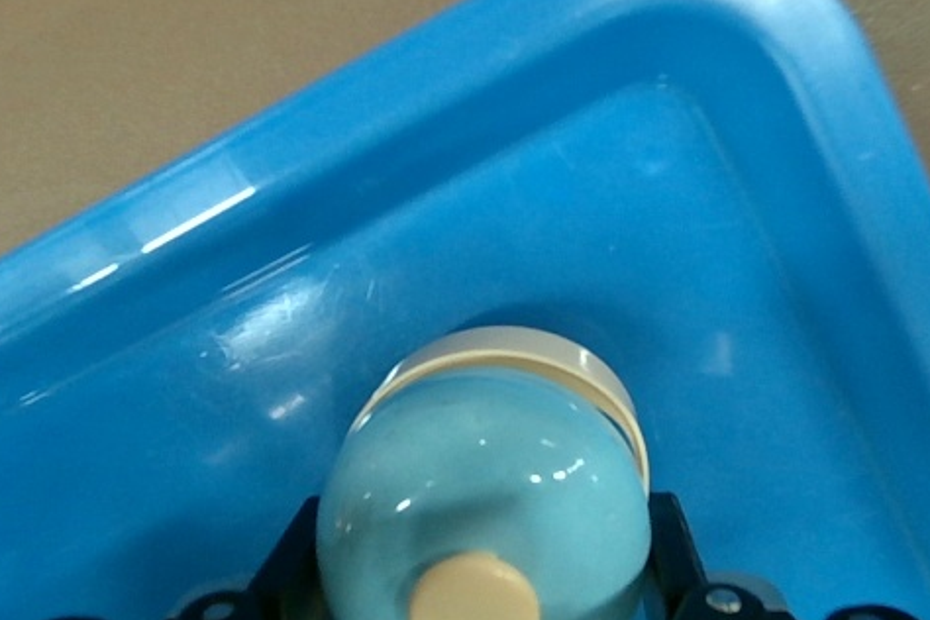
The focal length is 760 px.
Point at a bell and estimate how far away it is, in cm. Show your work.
Pixel: (483, 544)
Edge pixels: (318, 517), (648, 517)
Size in the image = 648 − 318 = 330 px
Real size ≈ 5.4 cm
Depth = focal length × real size / size in the image = 760 × 5.4 / 330 = 12.4 cm
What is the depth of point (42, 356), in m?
0.14
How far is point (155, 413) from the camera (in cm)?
16.5
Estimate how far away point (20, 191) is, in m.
0.16
